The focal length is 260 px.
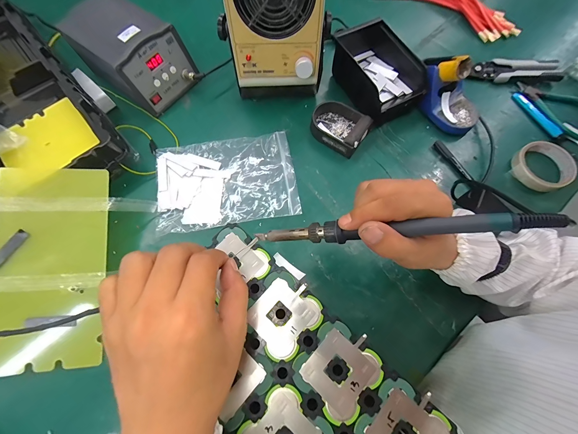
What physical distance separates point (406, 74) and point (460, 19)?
0.242 meters

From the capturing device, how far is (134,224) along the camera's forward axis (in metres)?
0.424

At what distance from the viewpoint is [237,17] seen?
14.49 inches

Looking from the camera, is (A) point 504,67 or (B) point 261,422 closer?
(B) point 261,422

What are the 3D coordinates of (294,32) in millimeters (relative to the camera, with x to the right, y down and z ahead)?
(8, -279, 391)

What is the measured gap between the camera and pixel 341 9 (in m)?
0.576

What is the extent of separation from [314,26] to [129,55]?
0.300m

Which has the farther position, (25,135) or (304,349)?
(25,135)

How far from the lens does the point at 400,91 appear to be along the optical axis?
0.473 meters

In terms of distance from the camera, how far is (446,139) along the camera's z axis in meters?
0.477

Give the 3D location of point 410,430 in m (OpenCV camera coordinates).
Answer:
(0.101, 0.176, 0.213)

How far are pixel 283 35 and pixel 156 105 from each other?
26.3 centimetres

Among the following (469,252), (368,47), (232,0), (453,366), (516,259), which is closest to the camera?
(469,252)

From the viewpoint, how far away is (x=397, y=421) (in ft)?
0.706

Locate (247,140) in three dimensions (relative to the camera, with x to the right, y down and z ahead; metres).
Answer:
(-0.075, -0.138, 0.468)

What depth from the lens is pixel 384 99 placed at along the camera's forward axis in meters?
0.479

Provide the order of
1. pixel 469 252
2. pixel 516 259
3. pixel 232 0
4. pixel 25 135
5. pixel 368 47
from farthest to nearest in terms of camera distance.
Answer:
1. pixel 368 47
2. pixel 25 135
3. pixel 232 0
4. pixel 516 259
5. pixel 469 252

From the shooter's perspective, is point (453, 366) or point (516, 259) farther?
point (453, 366)

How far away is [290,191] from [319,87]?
24.6 centimetres

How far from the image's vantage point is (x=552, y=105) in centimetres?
49.3

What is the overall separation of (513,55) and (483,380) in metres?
0.657

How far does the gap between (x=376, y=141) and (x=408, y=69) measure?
0.461ft

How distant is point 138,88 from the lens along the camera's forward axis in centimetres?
44.6
